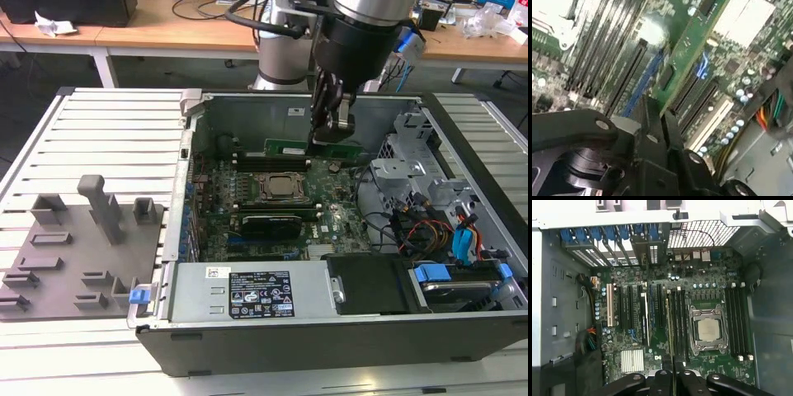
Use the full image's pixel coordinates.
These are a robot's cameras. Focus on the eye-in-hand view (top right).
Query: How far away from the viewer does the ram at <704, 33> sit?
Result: Estimated at 16.0cm.
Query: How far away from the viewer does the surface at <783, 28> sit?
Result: Estimated at 31.8cm.
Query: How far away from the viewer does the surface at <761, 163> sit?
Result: Estimated at 31.8cm.
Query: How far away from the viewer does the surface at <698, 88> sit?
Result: Estimated at 34.4cm.
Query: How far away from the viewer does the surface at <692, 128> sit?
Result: Estimated at 36.7cm.
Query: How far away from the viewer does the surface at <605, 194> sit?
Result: Estimated at 11.2cm.
